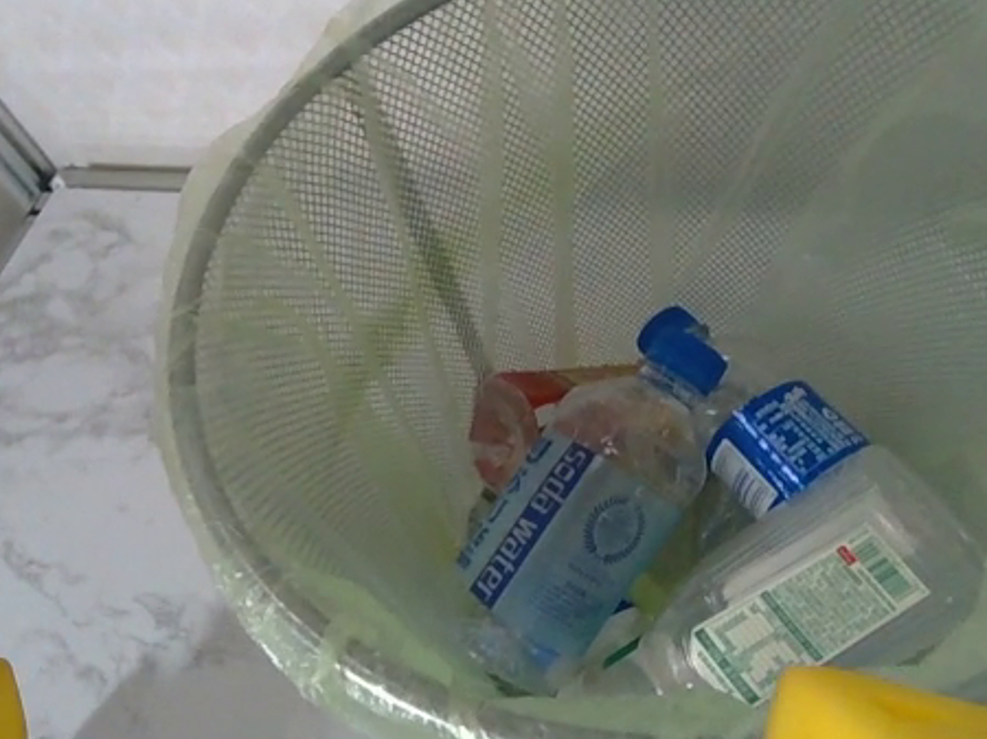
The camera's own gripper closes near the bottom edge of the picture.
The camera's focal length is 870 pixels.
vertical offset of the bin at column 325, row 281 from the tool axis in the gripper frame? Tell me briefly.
Shift 2.8 centimetres down.
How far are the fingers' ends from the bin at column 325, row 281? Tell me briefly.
23.2 centimetres away.
